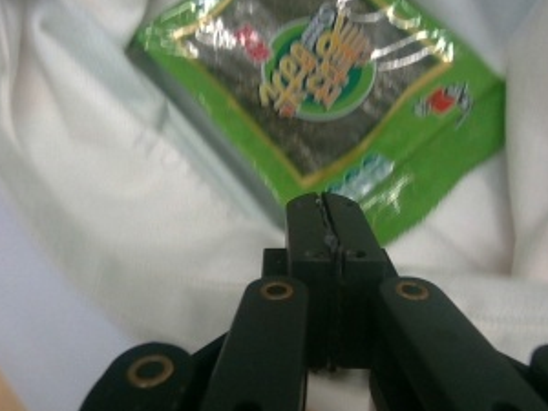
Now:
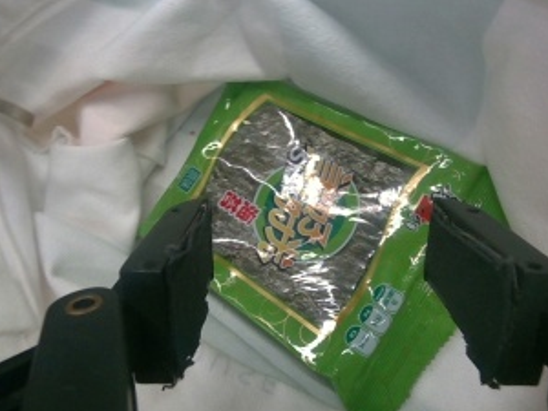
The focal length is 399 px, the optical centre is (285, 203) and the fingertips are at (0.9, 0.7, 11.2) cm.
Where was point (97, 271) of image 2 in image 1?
[89, 49]
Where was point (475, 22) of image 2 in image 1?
out of view
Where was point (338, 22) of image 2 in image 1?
out of view
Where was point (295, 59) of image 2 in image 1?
out of view
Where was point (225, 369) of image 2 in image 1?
[187, 173]
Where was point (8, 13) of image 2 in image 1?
out of view
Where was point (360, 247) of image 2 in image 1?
[363, 117]
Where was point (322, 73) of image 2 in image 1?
out of view
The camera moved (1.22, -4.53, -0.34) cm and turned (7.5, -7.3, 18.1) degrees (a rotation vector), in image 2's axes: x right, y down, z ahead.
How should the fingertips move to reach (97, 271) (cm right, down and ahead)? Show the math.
Match in image 1: (89, 49)
Lens distortion: small
With the camera's turn undone = (89, 49) rotated by (-7.5, 7.3, -18.1) degrees = (126, 167)
Disparity in y = 167 − 271 = -104 px
Pixels from centre = 167 − 203 = -36 px
Depth = (focal length × move down − pixels from centre × move ahead) ÷ disparity = (399 × (-4.53) − (-36) × (-0.34)) ÷ (-104) = (-1807.47 − 12.24) ÷ (-104) = -1819.71 ÷ (-104) = 17.5 cm
Right of the camera = (x − centre x) × depth ÷ focal length = (97 − 285) × 17.5 ÷ 399 = -8.2 cm
Down from the camera = (y − centre y) × depth ÷ focal length = (271 − 203) × 17.5 ÷ 399 = 3.0 cm
Offset = (right, down, depth) − fingertips = (-8.2, 3.0, 17.5) − (0.9, 0.7, 11.2) = (-9.1, 2.3, 6.3) cm
Would closing now pinch that exact spot? no
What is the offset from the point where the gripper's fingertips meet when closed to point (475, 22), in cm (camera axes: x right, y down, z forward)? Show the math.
Match in image 1: out of view, so can't triangulate
Depth ≈ 13.9 cm
Right of the camera = (x − centre x) × depth ÷ focal length = (475 − 285) × 13.9 ÷ 399 = 6.6 cm
Down from the camera = (y − centre y) × depth ÷ focal length = (22 − 203) × 13.9 ÷ 399 = -6.3 cm
Offset = (right, down, depth) − fingertips = (6.6, -6.3, 13.9) − (0.9, 0.7, 11.2) = (5.7, -7.0, 2.7) cm
Would closing now pinch that exact spot? no
